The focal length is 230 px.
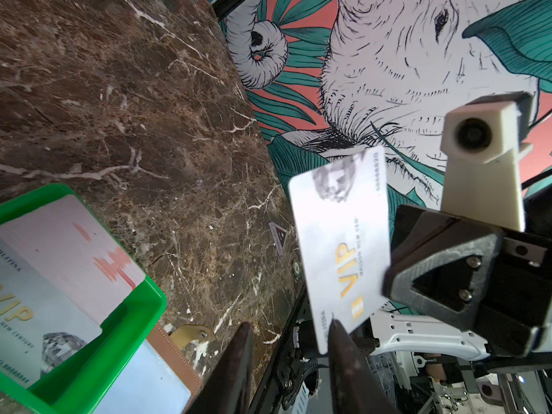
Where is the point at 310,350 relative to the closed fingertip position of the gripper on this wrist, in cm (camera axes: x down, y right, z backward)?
(20.2, 6.1, -34.3)

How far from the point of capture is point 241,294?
1.250 feet

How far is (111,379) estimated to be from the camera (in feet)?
0.59

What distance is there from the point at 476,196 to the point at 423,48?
1.730ft

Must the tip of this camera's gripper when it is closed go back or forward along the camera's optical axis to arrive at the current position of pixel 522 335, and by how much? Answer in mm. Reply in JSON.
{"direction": "forward", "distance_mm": 38}

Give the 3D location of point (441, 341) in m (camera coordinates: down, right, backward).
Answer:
(0.207, 0.273, -0.375)

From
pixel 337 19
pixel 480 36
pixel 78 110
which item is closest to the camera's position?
pixel 78 110

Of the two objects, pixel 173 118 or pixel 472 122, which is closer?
pixel 472 122

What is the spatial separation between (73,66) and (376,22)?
602 mm

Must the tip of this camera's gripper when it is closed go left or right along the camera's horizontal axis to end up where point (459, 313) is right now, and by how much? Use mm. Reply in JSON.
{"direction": "right", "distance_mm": 113}

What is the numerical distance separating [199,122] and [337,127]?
0.38 metres

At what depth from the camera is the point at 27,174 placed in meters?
0.20

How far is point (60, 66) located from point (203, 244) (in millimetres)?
239

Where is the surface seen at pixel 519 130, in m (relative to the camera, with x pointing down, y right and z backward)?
(-0.044, 0.148, -0.132)

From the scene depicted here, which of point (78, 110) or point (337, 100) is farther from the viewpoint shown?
point (337, 100)

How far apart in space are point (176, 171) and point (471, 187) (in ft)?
1.10

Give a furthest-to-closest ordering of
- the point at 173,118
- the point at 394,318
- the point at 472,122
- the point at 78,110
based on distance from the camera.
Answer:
1. the point at 394,318
2. the point at 173,118
3. the point at 78,110
4. the point at 472,122

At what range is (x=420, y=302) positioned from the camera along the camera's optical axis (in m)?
0.14

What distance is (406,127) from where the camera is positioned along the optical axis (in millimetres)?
566

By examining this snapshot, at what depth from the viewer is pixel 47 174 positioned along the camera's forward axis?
0.21 metres

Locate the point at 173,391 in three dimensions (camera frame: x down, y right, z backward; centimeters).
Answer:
(17.4, -10.3, -24.5)

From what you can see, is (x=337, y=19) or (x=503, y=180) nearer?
(x=503, y=180)

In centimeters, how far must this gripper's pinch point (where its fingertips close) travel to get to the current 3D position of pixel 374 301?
5.9

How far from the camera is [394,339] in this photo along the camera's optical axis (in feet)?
1.25

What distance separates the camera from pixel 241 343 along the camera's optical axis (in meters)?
0.08

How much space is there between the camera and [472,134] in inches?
5.47

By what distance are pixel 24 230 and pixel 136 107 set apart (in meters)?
0.20
